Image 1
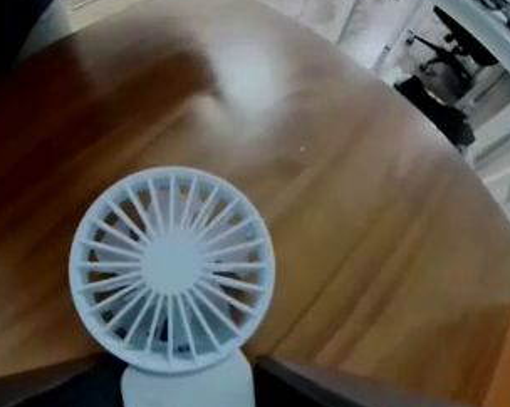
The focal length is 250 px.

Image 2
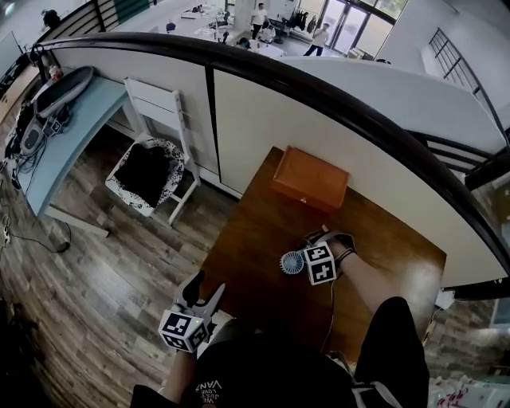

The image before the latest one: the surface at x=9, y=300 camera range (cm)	8.6
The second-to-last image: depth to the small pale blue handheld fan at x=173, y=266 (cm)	8.3
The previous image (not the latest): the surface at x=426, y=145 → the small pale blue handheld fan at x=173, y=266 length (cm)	22.4
